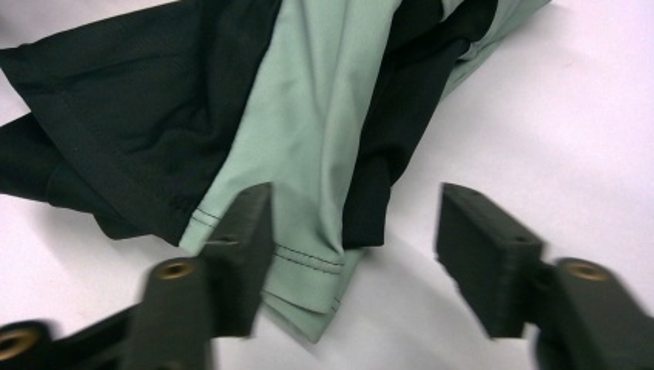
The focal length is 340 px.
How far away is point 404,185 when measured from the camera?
144 mm

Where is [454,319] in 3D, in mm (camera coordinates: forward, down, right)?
(118, 48, 45)

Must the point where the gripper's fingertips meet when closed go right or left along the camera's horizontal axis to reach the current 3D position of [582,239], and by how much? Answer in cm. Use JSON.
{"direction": "right", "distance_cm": 9.1}

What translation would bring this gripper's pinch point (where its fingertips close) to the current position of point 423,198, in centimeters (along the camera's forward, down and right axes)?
(2.8, -0.1, 3.2)

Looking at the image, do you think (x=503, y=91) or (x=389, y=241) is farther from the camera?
(x=503, y=91)

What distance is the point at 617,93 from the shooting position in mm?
165

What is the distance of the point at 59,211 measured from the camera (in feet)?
0.473

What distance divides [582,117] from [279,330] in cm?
16.6

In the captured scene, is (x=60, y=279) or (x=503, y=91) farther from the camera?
(x=503, y=91)

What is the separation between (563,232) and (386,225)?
7.0cm

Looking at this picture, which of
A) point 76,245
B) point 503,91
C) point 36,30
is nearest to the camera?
point 76,245

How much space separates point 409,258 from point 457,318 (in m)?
0.026

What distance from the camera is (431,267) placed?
0.418 feet

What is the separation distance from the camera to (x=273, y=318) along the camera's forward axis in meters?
0.117

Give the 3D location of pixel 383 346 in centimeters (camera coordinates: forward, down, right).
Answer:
(11.5, 5.6, 2.0)

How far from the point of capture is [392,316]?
119 mm

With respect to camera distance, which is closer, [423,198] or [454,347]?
[454,347]

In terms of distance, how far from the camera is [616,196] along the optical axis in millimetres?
138

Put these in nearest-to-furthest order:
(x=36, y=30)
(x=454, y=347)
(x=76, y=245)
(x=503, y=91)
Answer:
(x=454, y=347) → (x=76, y=245) → (x=503, y=91) → (x=36, y=30)

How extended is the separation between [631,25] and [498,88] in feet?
0.318

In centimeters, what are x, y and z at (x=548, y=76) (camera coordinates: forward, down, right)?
(17.2, -5.6, 11.5)

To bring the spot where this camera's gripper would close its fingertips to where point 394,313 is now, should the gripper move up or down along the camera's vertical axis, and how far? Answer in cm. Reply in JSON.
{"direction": "down", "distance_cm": 4.0}

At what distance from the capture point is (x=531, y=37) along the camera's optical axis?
187mm

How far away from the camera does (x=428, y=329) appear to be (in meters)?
0.117

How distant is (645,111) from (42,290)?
0.901ft

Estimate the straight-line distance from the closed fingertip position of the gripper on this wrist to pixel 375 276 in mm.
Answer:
33

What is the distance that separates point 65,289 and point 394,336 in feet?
0.414
